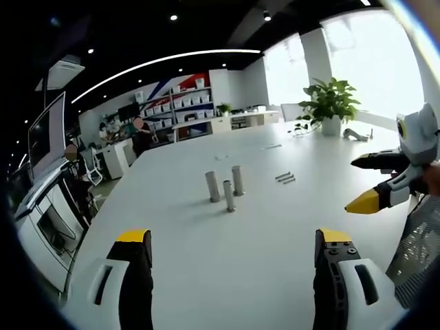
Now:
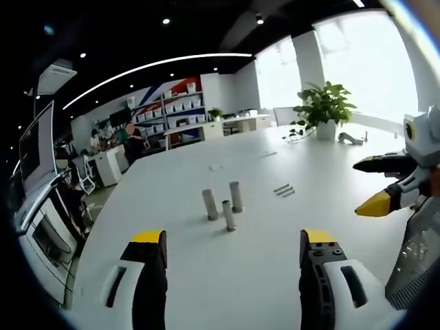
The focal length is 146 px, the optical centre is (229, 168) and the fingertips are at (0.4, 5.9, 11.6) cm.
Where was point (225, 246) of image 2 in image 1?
[224, 226]
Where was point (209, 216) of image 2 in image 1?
[211, 199]
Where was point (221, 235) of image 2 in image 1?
[221, 215]
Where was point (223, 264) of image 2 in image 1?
[221, 241]
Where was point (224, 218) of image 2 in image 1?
[225, 200]
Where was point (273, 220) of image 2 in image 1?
[273, 204]
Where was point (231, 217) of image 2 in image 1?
[231, 198]
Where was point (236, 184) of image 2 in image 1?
[238, 168]
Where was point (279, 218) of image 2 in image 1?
[279, 203]
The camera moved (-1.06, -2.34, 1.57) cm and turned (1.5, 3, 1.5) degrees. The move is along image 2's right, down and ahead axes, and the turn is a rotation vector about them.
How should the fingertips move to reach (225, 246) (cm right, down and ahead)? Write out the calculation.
Match in image 1: (224, 226)
Lens distortion: too large to triangulate
Estimated depth: about 21.8 cm
Right of the camera: about -0.8 cm
Down from the camera: about 13.1 cm
From the fingertips = (right, down, depth) - fingertips = (-0.8, 13.1, 21.8) - (0.4, 5.9, 11.6) = (-1.2, 7.2, 10.2) cm
Would closing now pinch that exact spot? no
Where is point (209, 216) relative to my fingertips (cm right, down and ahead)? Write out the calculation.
Match in image 1: (211, 199)
Lens distortion: too large to triangulate
Estimated depth: about 28.4 cm
Right of the camera: about -4.2 cm
Down from the camera: about 10.0 cm
From the fingertips = (right, down, depth) - fingertips = (-4.2, 10.0, 28.4) - (0.4, 5.9, 11.6) = (-4.6, 4.1, 16.8) cm
Would closing now pinch that exact spot? no
